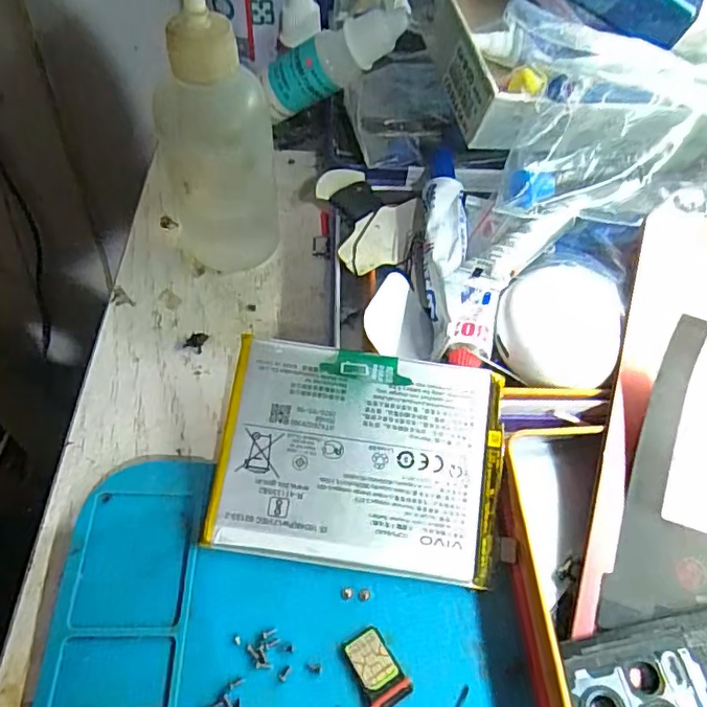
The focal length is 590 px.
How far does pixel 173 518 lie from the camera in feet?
0.551

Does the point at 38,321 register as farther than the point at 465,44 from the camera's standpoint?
Yes

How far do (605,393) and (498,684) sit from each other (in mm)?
89

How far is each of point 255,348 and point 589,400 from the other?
103 millimetres

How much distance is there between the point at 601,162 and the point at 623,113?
0.016m

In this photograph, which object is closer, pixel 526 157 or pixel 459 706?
pixel 459 706

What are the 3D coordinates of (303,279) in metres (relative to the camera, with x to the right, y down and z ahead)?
(-0.019, -0.028, 0.223)

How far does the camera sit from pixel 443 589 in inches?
6.24

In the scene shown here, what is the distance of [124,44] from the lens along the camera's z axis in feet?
1.954

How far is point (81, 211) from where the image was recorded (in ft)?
2.405

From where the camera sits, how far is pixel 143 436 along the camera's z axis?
0.184 m

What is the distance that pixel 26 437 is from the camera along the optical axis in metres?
0.778

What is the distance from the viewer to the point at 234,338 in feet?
0.678

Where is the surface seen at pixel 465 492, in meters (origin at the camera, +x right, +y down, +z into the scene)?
(0.032, 0.039, 0.165)

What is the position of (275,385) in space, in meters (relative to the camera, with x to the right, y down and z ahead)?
(-0.023, 0.009, 0.173)

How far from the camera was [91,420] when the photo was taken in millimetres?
186

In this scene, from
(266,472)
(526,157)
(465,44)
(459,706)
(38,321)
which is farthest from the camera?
(38,321)

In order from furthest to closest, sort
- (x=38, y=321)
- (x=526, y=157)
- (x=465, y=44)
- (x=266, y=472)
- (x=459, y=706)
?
(x=38, y=321) > (x=465, y=44) > (x=526, y=157) > (x=266, y=472) > (x=459, y=706)

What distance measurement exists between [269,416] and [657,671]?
0.120m

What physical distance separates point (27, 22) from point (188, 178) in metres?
0.477

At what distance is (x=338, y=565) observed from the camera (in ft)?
0.526

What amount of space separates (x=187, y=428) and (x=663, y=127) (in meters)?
0.186

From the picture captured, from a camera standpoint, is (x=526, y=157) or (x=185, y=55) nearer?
(x=185, y=55)
